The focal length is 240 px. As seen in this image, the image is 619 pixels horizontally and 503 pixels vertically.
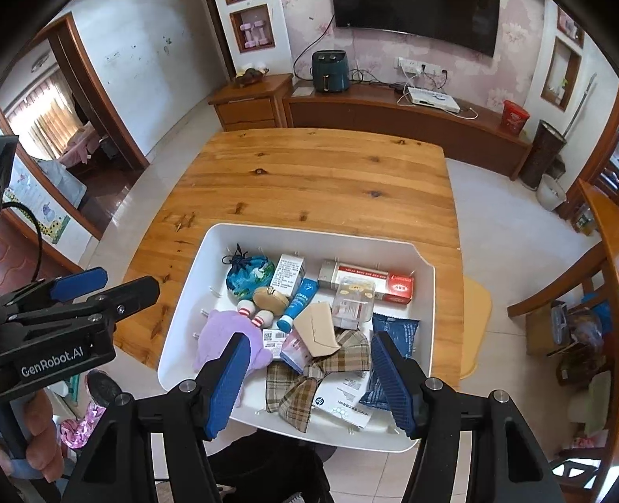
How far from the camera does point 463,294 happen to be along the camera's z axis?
0.331 meters

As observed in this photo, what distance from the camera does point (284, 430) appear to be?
201mm

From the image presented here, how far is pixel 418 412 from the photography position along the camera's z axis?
0.197ft

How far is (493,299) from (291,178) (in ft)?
3.640

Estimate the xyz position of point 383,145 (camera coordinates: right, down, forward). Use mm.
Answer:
(179, -264, 541)

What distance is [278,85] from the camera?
1.274 m

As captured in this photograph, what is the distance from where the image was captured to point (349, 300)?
0.301 metres

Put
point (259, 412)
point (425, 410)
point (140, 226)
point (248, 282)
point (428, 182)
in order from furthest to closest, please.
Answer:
1. point (140, 226)
2. point (428, 182)
3. point (248, 282)
4. point (259, 412)
5. point (425, 410)

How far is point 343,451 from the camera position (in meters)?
0.704

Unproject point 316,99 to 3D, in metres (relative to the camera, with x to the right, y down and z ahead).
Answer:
(0.043, -0.982, 1.344)

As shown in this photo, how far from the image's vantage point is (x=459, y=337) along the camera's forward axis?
29.7cm

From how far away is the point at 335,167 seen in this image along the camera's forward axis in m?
0.511

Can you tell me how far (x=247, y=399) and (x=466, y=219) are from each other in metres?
1.407

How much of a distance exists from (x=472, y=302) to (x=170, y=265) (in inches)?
28.49

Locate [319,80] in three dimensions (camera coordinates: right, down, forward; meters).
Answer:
(0.062, -1.092, 1.271)

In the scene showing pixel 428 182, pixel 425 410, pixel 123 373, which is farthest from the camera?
pixel 123 373

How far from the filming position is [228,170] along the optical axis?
55.3cm

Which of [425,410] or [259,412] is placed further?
[259,412]

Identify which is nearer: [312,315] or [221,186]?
[312,315]

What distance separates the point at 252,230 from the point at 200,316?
0.487 ft

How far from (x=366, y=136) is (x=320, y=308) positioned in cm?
48.3

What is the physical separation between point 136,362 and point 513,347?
1.929 metres

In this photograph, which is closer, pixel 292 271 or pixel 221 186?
pixel 292 271
